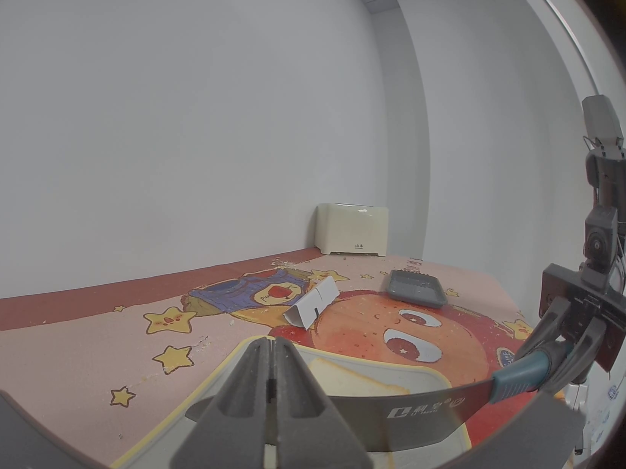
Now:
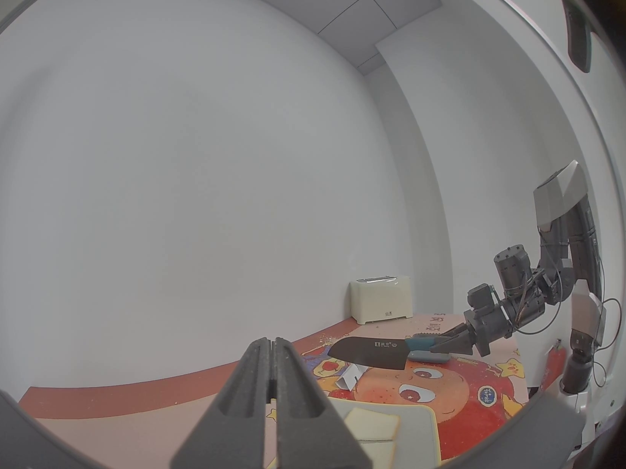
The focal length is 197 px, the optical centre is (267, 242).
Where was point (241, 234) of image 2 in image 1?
[179, 103]
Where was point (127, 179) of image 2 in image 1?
[49, 33]
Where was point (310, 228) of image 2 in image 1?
[277, 124]
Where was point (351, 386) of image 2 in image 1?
[309, 323]
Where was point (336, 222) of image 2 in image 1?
[311, 131]
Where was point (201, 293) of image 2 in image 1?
[107, 171]
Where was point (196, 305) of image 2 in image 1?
[100, 188]
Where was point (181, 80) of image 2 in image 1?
out of view
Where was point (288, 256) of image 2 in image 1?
[242, 148]
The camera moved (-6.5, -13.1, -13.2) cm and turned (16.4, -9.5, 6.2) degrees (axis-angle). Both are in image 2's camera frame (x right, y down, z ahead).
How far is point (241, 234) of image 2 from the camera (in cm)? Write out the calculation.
Same point in image 1: (179, 103)
Lens distortion: too large to triangulate
Estimated depth ≈ 53.7 cm
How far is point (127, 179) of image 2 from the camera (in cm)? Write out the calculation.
Same point in image 1: (49, 33)
Lens distortion: too large to triangulate
Estimated depth ≈ 38.6 cm
